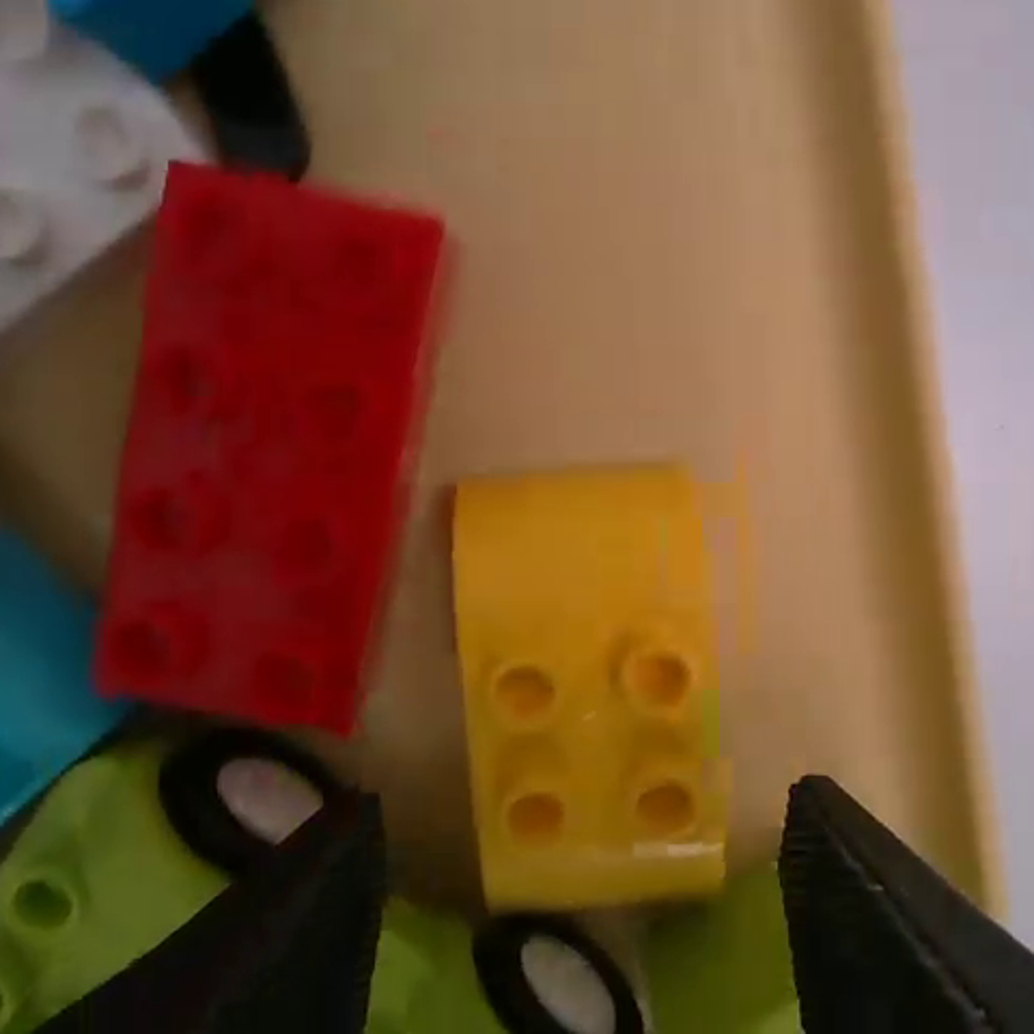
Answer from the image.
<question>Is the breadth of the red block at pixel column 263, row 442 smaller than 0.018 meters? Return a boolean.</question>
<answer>false</answer>
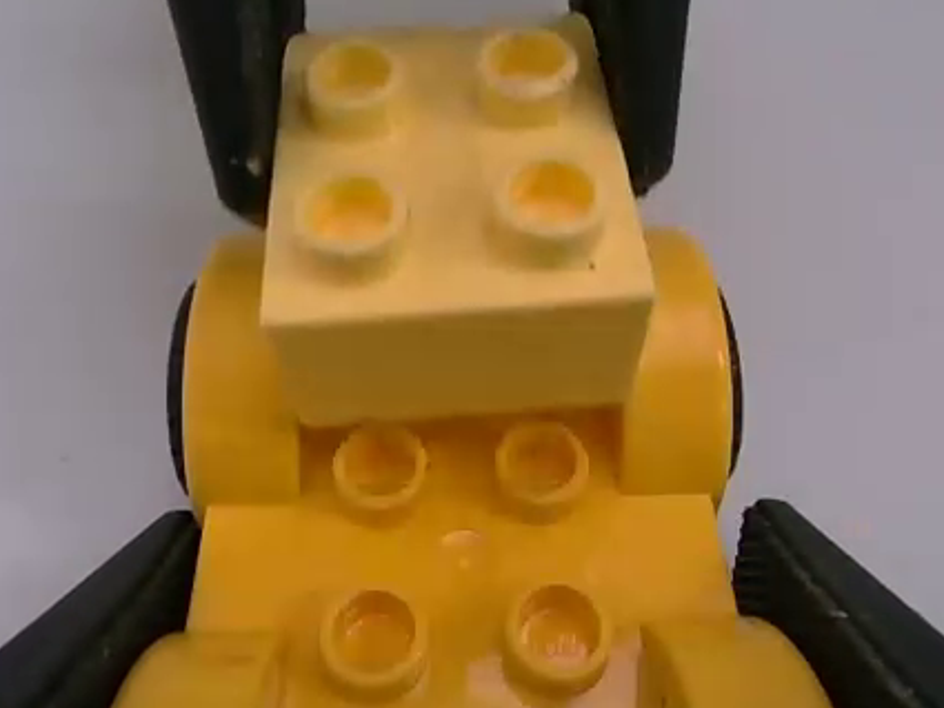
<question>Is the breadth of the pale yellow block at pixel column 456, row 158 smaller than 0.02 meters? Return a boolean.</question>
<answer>false</answer>
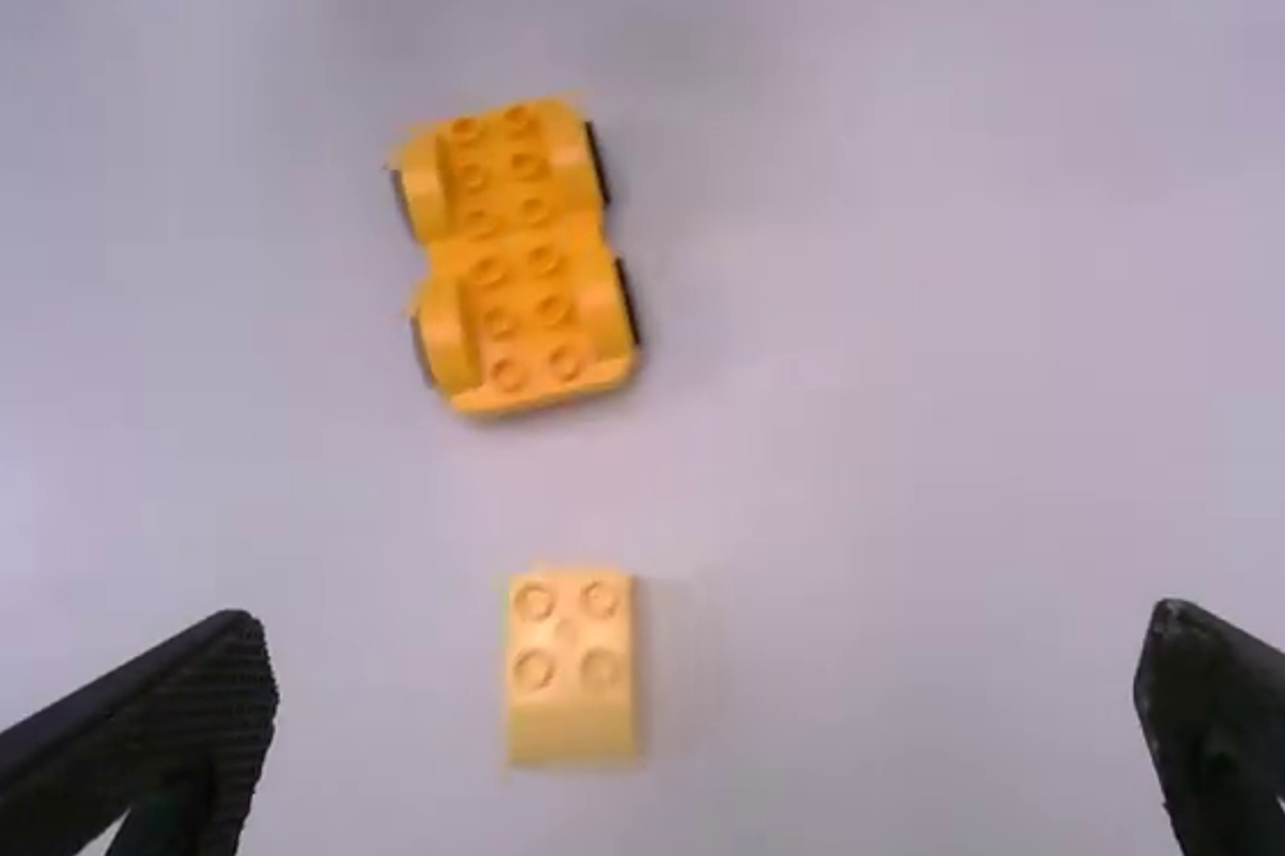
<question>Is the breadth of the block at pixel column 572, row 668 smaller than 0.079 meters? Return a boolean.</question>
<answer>true</answer>
